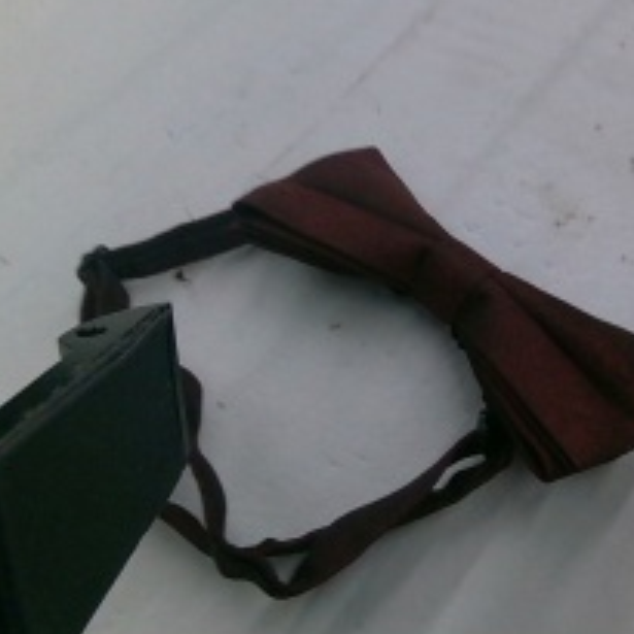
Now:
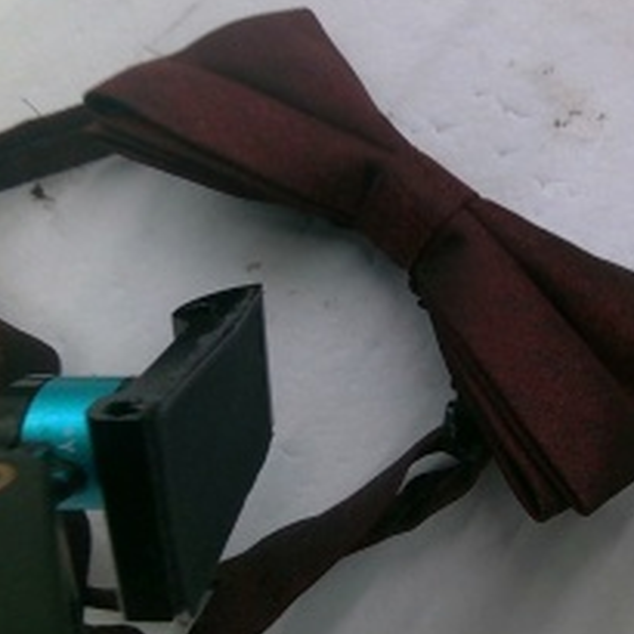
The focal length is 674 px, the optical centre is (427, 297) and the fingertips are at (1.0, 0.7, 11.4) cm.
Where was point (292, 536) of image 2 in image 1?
[357, 517]
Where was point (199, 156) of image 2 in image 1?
[307, 243]
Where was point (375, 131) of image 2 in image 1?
[426, 227]
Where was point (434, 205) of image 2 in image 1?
[468, 275]
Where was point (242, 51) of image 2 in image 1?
[331, 174]
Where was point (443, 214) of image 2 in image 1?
[475, 281]
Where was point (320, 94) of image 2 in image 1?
[385, 202]
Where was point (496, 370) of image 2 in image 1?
[513, 379]
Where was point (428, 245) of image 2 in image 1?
[464, 303]
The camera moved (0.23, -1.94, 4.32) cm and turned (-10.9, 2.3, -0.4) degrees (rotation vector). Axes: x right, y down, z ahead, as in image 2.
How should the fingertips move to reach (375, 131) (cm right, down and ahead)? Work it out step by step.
Match in image 1: (426, 227)
Lens distortion: small
With the camera's turn undone = (426, 227) rotated by (10.9, -2.3, 0.4) degrees = (399, 93)
Parallax in y = 93 - 131 = -38 px
Pixels from centre = 93 - 297 = -204 px
Depth = (focal length × move down - pixels from centre × move ahead) / parallax = (674 × (-1.94) - (-204) × 4.32) / (-38) = (-1307.56 - (-881.28)) / (-38) = -426.28 / (-38) = 11.2 cm
Right of the camera = (x - centre x) × depth / focal length = (375 - 427) × 11.2 / 674 = -0.9 cm
Down from the camera = (y - centre y) × depth / focal length = (131 - 297) × 11.2 / 674 = -2.8 cm
Offset = (right, down, depth) - fingertips = (-0.9, -2.8, 11.2) - (1.0, 0.7, 11.4) = (-1.9, -3.5, -0.2) cm
Between the fingers? no
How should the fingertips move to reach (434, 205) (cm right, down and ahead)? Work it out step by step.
Match in image 1: (468, 275)
Lens distortion: small
With the camera's turn undone = (468, 275) rotated by (10.9, -2.3, 0.4) degrees = (442, 145)
Parallax in y = 145 - 205 = -60 px
Pixels from centre = 145 - 297 = -152 px
Depth = (focal length × move down - pixels from centre × move ahead) / parallax = (674 × (-1.94) - (-152) × 4.32) / (-60) = (-1307.56 - (-656.64)) / (-60) = -650.92 / (-60) = 10.8 cm
Right of the camera = (x - centre x) × depth / focal length = (434 - 427) × 10.8 / 674 = 0.1 cm
Down from the camera = (y - centre y) × depth / focal length = (205 - 297) × 10.8 / 674 = -1.5 cm
Offset = (right, down, depth) - fingertips = (0.1, -1.5, 10.8) - (1.0, 0.7, 11.4) = (-0.9, -2.2, -0.6) cm
Between the fingers? no
